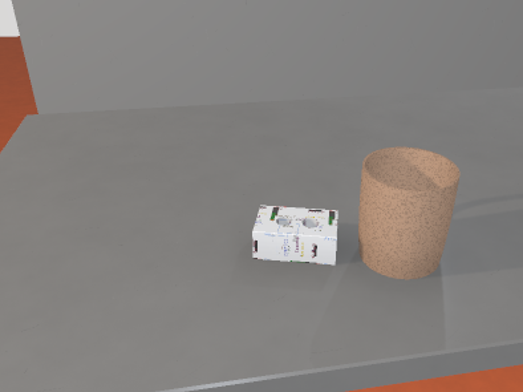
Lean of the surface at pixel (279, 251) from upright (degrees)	0
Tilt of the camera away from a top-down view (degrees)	59
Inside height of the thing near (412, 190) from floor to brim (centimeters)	9
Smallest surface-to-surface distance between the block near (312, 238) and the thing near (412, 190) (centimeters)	2
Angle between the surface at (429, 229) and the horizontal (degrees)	88
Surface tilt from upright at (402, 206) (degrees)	0
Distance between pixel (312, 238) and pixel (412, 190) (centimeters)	11
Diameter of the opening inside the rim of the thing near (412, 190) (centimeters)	8
